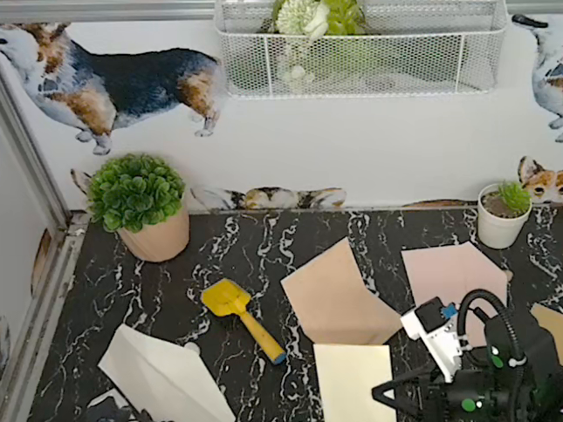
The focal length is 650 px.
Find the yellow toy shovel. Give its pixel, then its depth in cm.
(226, 297), 108.9 cm
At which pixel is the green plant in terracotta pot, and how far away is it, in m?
(138, 198), 1.036 m
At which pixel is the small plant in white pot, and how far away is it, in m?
(504, 207), 1.131 m
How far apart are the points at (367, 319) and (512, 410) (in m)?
0.45
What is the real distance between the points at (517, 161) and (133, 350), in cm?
75.5
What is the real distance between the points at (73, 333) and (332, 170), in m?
0.54
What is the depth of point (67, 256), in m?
1.21
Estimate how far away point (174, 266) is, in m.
1.17
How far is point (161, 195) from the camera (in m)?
1.05
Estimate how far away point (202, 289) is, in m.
1.12
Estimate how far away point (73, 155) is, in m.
1.16
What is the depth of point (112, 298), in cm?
111.9
